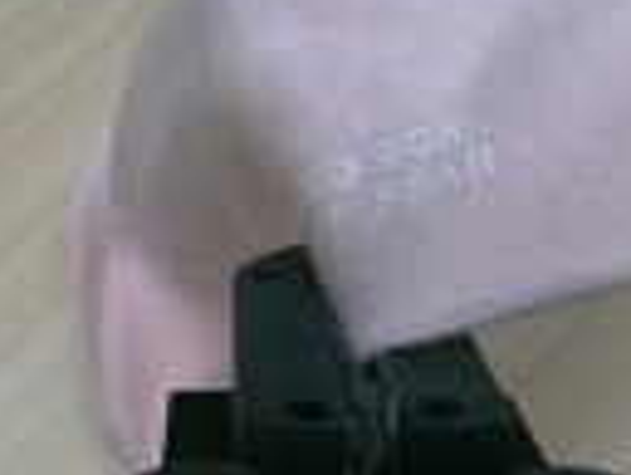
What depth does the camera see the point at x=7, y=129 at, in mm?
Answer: Roughly 237 millimetres.
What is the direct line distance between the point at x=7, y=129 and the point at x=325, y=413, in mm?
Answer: It's about 176 millimetres.
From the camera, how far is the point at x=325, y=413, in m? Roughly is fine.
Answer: It's about 0.08 metres away.
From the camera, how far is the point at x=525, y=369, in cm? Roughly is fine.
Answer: Somewhere near 20 centimetres.
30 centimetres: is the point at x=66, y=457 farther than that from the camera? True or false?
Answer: False
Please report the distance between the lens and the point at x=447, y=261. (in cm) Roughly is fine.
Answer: Close to 9 centimetres.
